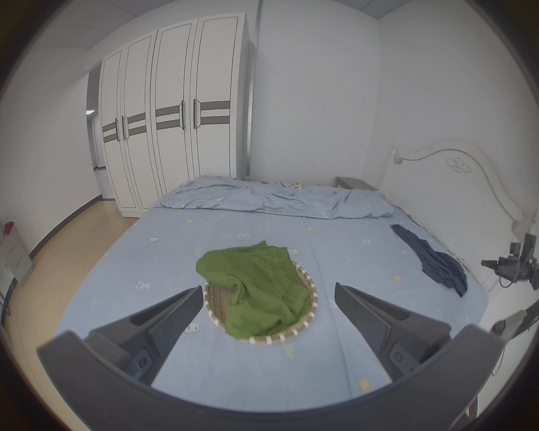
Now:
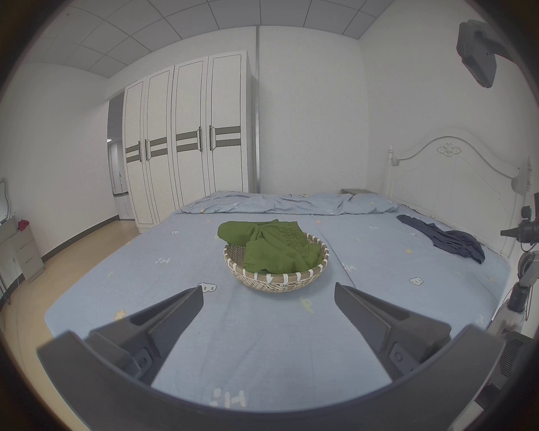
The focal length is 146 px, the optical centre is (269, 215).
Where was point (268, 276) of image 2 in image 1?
[251, 339]
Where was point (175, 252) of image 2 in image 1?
[154, 272]
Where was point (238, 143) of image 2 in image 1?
[227, 121]
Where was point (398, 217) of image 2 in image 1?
[393, 227]
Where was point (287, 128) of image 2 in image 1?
[285, 105]
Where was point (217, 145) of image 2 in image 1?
[202, 122]
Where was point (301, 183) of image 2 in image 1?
[295, 167]
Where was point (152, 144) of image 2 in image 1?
[130, 121]
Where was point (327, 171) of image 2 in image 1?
[324, 156]
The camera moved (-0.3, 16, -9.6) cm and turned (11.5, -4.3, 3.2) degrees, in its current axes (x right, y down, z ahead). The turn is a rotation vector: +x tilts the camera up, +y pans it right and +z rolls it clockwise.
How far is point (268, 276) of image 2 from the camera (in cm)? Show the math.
Match in image 1: (251, 339)
Lens distortion: too large to triangulate
Estimated depth ≈ 27.1 cm
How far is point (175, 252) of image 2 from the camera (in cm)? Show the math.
Match in image 1: (154, 272)
Lens distortion: too large to triangulate
Estimated depth ≈ 47.7 cm
